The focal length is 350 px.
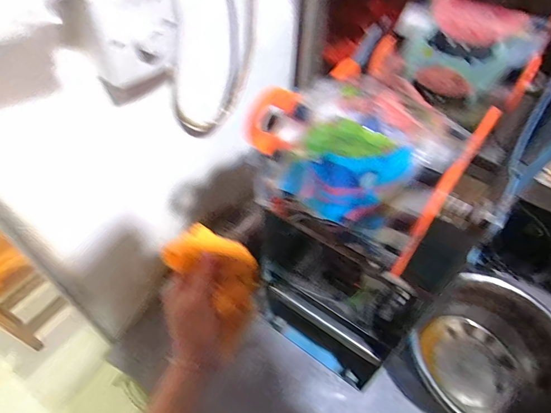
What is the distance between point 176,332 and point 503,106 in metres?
0.403

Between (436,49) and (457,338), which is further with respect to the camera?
(457,338)

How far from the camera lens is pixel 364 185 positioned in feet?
0.819

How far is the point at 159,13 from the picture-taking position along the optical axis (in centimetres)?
34.0

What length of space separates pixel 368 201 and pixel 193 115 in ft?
1.245

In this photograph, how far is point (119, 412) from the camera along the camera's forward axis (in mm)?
1211

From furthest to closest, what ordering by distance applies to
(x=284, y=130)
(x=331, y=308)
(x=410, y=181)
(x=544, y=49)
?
(x=331, y=308) > (x=544, y=49) > (x=284, y=130) > (x=410, y=181)

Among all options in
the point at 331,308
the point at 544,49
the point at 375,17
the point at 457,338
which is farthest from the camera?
the point at 457,338

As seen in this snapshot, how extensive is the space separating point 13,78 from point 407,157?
1.114 ft

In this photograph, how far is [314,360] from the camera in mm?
616

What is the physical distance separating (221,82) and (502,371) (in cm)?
68.2

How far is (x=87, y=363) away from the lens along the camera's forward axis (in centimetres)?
134.9

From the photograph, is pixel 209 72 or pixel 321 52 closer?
pixel 209 72

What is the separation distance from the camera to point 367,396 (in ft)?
1.935

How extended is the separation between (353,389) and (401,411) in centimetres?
8.2

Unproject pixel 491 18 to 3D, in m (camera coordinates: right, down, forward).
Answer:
(0.209, -0.182, 0.343)

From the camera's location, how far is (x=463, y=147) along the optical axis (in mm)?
238

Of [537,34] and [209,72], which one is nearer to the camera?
[537,34]

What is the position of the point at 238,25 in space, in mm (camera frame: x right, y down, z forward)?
(-50, -241, 472)

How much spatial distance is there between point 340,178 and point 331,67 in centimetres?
44.2

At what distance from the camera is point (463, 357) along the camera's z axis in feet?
2.091

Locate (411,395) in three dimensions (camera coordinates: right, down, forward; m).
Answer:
(0.225, 0.314, 0.586)

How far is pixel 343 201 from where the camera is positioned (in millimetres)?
259
